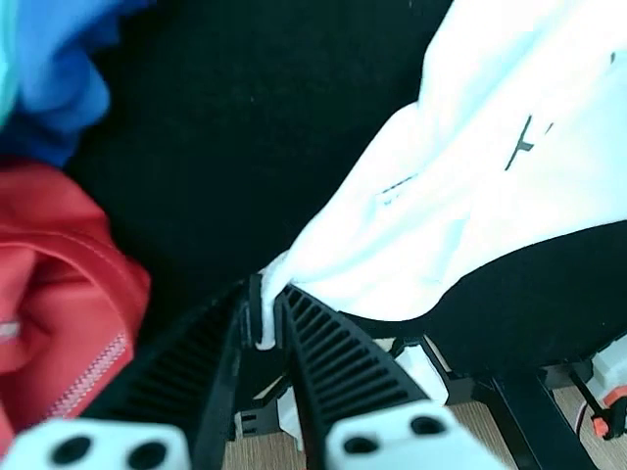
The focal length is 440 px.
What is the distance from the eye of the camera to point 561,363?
0.334m

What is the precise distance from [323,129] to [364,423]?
4.56 inches

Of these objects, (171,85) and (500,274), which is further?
(500,274)

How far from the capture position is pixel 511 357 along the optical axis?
0.314 metres

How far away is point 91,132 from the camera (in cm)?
15.1

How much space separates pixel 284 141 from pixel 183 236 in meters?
0.060

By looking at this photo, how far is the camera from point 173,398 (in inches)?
3.43

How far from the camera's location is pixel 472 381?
31.8 cm

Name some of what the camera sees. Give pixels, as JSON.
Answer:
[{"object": "red shirt", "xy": [59, 293]}]

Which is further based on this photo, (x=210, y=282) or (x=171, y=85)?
(x=210, y=282)

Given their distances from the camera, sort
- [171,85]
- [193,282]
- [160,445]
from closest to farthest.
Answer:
[160,445]
[171,85]
[193,282]

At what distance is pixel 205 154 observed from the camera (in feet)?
0.544

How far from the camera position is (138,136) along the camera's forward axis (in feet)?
0.513

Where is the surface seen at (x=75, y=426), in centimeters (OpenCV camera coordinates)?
(-4.0, 3.2, 7.5)

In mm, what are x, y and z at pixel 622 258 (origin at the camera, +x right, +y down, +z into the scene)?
(184, 14, 264)

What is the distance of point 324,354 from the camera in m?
0.100

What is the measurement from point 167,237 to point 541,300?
0.224 meters
